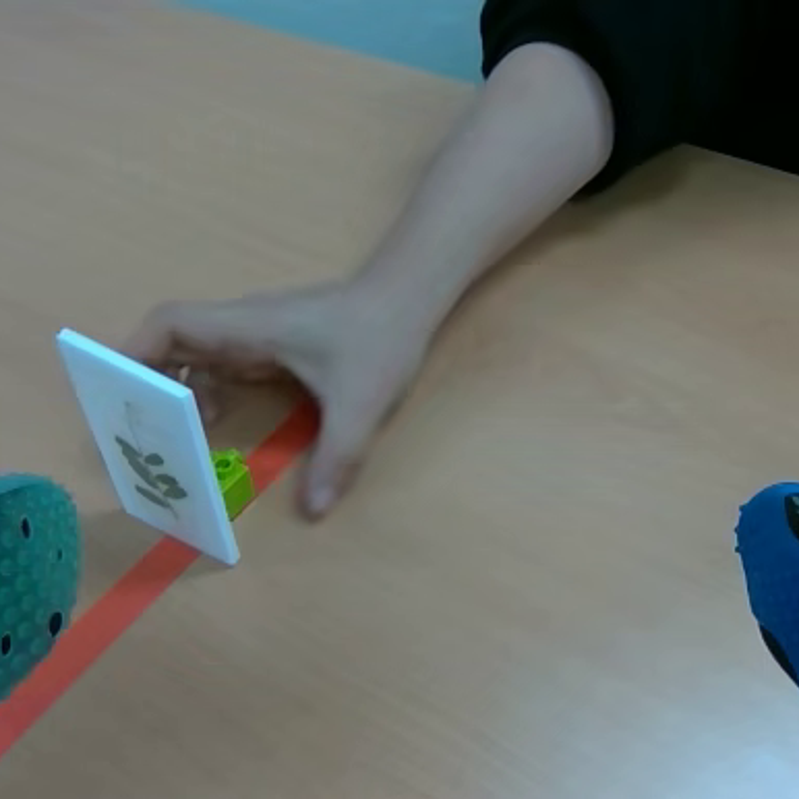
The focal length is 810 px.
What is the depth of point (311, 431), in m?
0.412
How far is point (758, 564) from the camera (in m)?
0.108
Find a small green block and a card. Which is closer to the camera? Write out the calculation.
Small green block: pixel (241, 485), depth ≈ 36.8 cm
Card: pixel (145, 423), depth ≈ 30.6 cm
Compare the depths: 30.6 < 36.8
Answer: card
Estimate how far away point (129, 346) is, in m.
0.372
